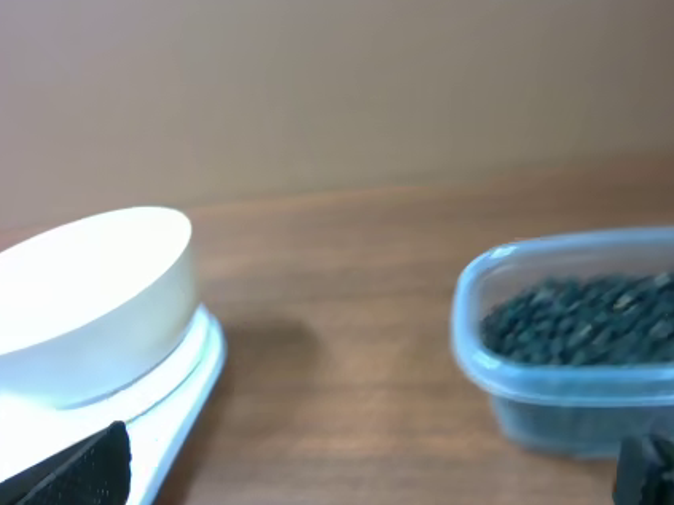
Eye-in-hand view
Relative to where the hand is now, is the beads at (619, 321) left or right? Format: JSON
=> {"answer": "right"}
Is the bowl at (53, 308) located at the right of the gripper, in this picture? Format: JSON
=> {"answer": false}
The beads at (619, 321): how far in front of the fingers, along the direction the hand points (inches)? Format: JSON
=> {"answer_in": 6.7}
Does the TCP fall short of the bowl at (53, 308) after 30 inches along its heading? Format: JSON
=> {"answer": false}
